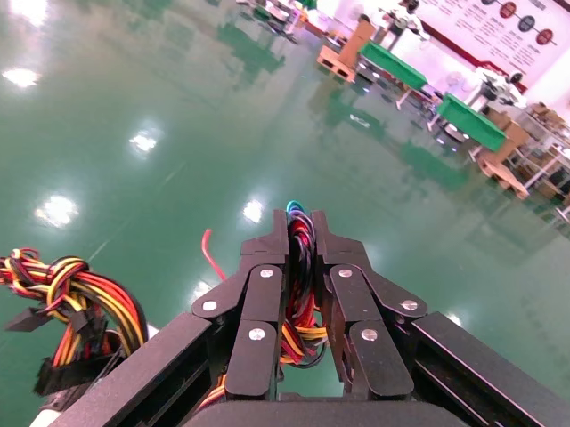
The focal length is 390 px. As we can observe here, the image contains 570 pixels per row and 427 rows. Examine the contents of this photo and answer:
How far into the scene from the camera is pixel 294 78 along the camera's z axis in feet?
12.676

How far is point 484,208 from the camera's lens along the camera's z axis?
3952mm

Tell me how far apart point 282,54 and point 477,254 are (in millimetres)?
2830

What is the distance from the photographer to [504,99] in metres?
5.761

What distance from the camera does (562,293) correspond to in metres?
3.379

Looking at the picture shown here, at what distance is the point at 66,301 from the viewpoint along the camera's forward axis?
0.253 meters

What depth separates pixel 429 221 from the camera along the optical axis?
121.63 inches

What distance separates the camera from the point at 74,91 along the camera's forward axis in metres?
2.048

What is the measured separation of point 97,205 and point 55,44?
1323 mm

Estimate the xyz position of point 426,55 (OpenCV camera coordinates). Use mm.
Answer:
(2216, -2490, 6177)

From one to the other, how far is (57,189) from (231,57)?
235.1cm

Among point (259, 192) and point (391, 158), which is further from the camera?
point (391, 158)

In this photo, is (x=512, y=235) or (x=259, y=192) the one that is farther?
(x=512, y=235)

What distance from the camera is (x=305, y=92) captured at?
3.787 meters

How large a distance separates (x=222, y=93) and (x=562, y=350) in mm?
2992

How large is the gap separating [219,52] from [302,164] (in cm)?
144.8

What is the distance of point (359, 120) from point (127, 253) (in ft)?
9.871

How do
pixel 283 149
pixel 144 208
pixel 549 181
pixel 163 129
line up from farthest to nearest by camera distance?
1. pixel 549 181
2. pixel 283 149
3. pixel 163 129
4. pixel 144 208

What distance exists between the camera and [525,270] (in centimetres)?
333.1

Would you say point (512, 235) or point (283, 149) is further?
point (512, 235)

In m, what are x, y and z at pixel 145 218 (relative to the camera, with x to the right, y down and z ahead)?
(-0.612, 0.022, 1.683)

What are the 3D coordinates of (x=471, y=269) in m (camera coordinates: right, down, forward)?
(1.358, 0.414, 2.858)

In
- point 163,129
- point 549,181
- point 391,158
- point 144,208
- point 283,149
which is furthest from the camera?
point 549,181
